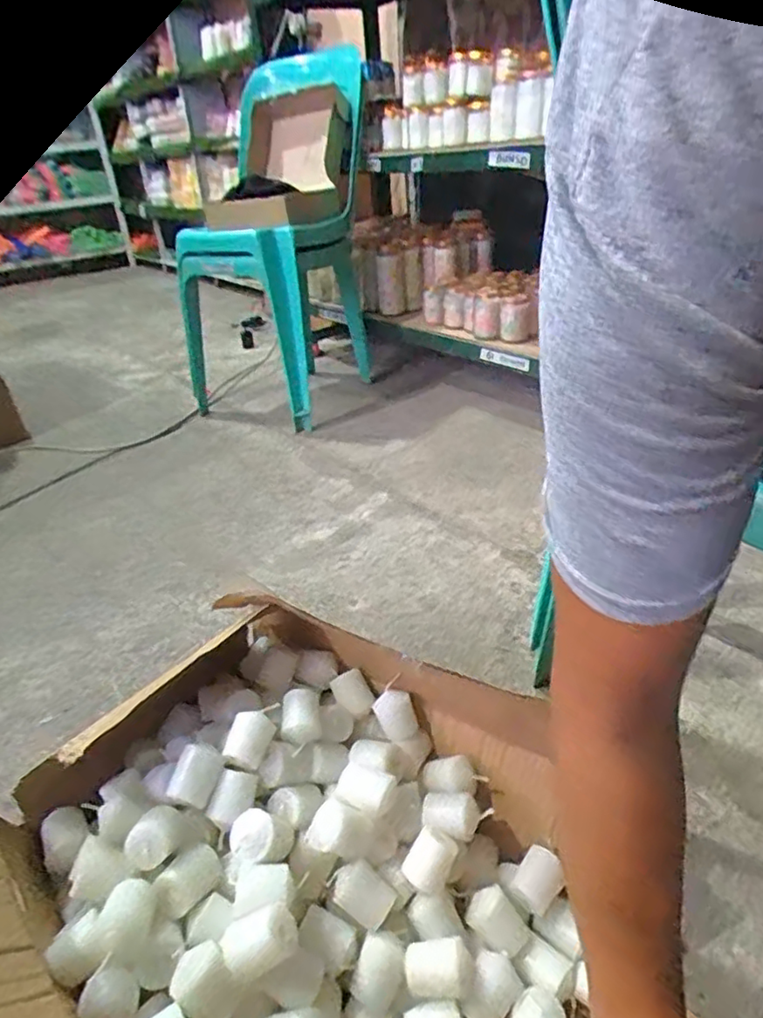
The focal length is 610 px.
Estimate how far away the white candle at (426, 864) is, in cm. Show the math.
Endpoints: (444, 833), (415, 892)
Physical size ≈ 5.5 cm
Size in pixels = sqrt((444 - 415)^2 + (892 - 833)^2) = 66 px
Depth = focal length * physical size / size in pixels = 610 * 5.5 / 66 = 50.8 cm
